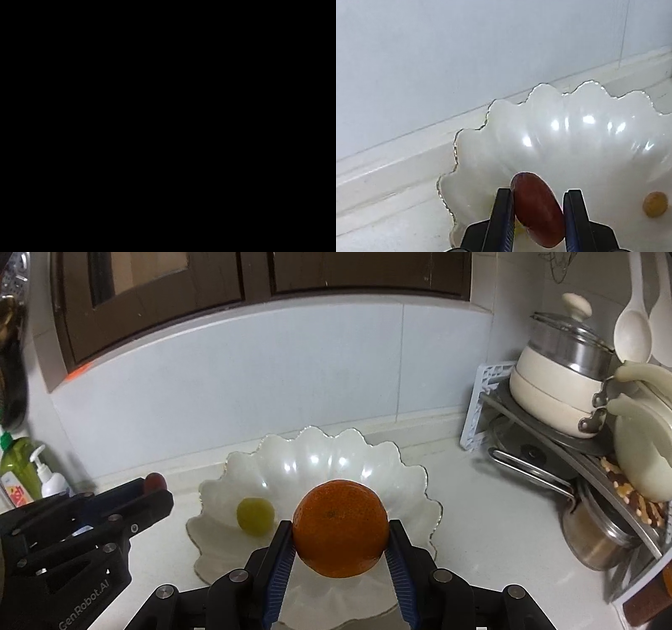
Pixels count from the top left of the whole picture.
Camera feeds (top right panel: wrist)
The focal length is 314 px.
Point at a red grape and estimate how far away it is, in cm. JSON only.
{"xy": [537, 216], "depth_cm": 11.6}
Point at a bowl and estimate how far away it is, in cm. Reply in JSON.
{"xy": [593, 124], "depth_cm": 38.2}
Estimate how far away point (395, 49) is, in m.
0.266
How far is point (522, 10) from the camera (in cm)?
32.0
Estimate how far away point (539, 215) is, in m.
0.116
